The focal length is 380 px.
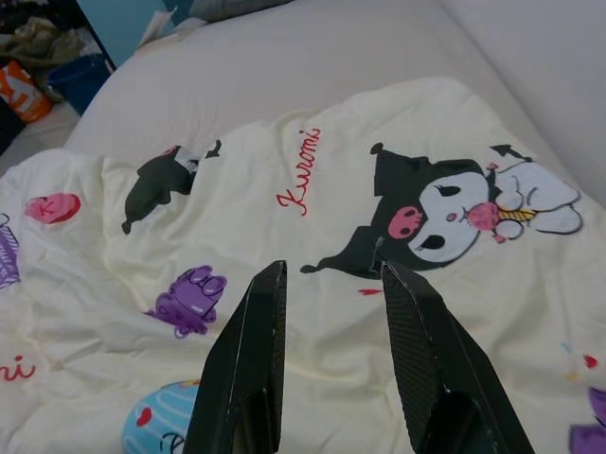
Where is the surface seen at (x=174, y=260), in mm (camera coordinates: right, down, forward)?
(-155, 44, 482)

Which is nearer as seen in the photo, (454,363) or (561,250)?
(454,363)

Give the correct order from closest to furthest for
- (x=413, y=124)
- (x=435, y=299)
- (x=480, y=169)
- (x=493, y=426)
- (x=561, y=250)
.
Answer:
(x=493, y=426), (x=435, y=299), (x=561, y=250), (x=480, y=169), (x=413, y=124)

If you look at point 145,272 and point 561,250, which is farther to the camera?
point 145,272

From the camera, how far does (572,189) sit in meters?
0.35

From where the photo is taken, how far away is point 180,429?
1.020ft

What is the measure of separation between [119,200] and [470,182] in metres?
0.48

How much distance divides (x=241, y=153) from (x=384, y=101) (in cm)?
22.6

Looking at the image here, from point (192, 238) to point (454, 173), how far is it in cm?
32.5

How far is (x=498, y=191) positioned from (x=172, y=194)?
0.42 m

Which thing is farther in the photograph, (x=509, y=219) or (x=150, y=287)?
(x=150, y=287)

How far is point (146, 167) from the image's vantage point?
1.962 feet

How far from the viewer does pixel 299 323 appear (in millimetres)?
369

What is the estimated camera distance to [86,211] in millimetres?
579

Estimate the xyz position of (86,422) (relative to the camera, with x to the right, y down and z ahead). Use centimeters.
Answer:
(-19.4, 17.9, 35.8)

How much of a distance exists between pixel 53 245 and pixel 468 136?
1.782 ft

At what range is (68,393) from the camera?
388 millimetres

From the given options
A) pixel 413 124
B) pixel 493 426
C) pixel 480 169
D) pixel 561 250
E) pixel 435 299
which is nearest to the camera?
pixel 493 426

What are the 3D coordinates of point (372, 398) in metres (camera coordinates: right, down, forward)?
(0.058, 0.141, 0.318)

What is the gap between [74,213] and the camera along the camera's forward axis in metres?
0.57

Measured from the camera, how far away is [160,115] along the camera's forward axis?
83.6 cm

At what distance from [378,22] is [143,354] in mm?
898

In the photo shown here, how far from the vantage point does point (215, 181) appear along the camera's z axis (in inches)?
22.21
